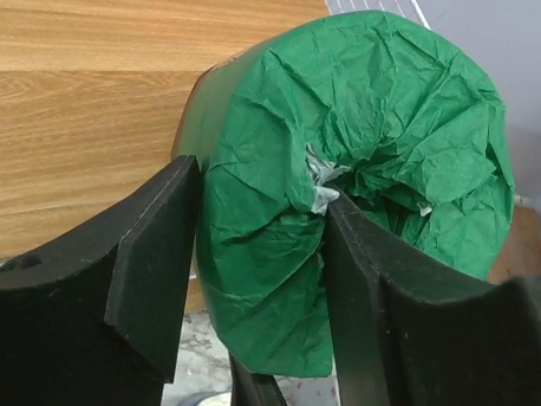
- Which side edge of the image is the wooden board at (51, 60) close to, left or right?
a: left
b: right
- a
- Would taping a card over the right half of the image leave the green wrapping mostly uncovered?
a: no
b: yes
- a
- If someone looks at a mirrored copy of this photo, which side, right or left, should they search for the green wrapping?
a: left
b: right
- a
